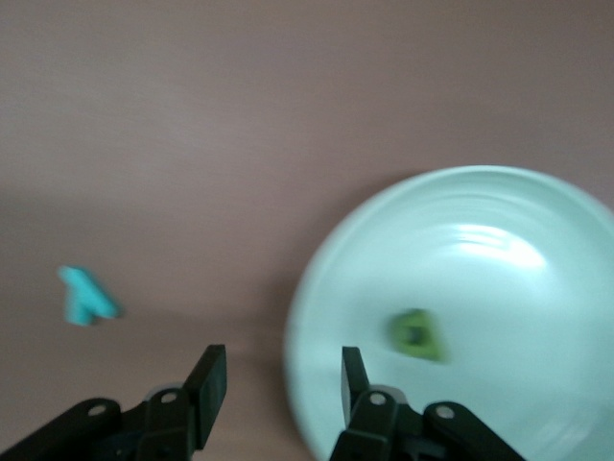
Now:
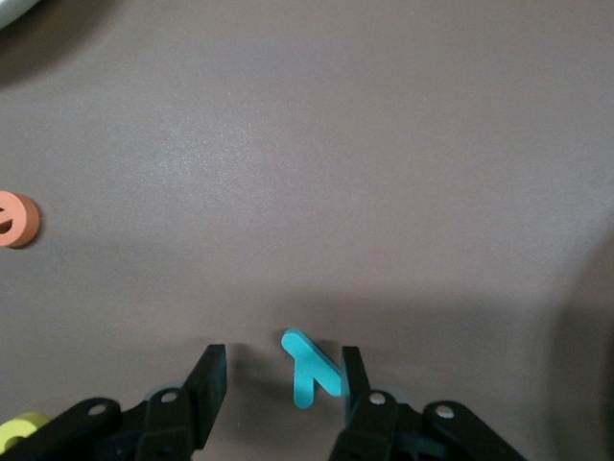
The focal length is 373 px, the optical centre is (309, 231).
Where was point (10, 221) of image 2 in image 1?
out of view
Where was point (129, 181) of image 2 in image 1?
out of view
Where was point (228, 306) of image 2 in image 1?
[24, 242]
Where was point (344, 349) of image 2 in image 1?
on the gripper
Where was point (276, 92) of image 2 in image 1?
[73, 76]
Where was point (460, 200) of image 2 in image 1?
[208, 176]
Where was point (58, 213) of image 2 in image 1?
out of view
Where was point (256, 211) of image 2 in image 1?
[51, 169]
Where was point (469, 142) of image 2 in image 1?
[219, 132]
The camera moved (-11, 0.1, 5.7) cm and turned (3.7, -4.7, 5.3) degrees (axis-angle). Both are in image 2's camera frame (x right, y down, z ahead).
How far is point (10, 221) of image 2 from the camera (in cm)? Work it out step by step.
Match in image 1: out of view, so can't triangulate
Estimated depth ~ 17.0 cm
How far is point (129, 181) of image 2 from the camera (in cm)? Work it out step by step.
Match in image 1: out of view, so can't triangulate
Estimated depth ~ 17.3 cm
